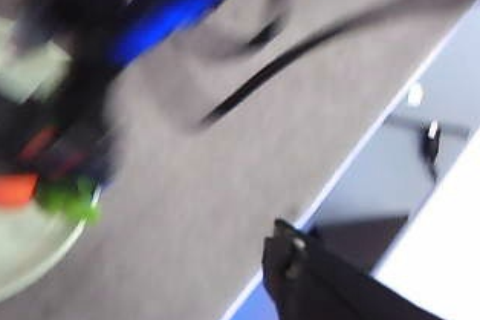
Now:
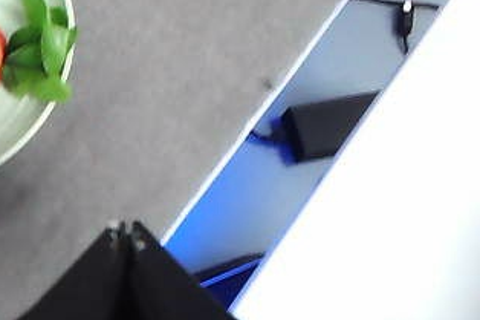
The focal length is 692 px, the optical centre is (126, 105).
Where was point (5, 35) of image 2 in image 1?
hidden
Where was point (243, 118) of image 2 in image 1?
hidden
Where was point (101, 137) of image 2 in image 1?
[128, 258]
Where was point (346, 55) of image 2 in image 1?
[371, 183]
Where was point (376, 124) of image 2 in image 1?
[402, 258]
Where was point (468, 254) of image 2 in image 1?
out of view
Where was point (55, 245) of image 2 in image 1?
out of view
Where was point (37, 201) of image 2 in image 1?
out of view
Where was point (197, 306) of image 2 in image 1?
on the gripper
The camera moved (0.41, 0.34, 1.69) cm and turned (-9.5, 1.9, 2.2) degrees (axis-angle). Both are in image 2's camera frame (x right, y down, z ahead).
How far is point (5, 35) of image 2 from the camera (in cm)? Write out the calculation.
Match in image 1: hidden, so can't triangulate
Estimated depth ≈ 41.7 cm
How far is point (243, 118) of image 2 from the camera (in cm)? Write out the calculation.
Match in image 1: hidden, so can't triangulate
Estimated depth ≈ 42.1 cm
